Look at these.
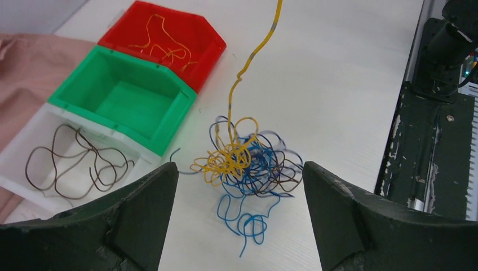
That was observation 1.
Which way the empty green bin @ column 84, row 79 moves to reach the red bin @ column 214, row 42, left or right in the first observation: right.
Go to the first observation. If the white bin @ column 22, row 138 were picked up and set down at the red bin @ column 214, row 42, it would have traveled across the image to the right.
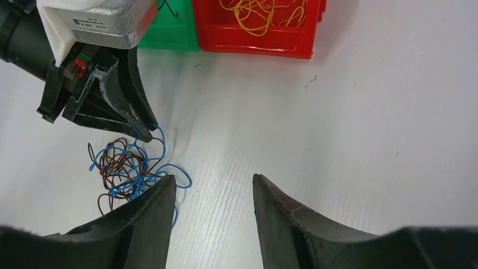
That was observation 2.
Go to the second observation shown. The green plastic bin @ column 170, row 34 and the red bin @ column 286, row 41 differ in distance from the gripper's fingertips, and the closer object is the red bin.
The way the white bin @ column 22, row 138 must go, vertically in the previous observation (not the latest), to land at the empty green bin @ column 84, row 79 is up.
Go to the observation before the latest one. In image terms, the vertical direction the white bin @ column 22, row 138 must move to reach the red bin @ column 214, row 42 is up.
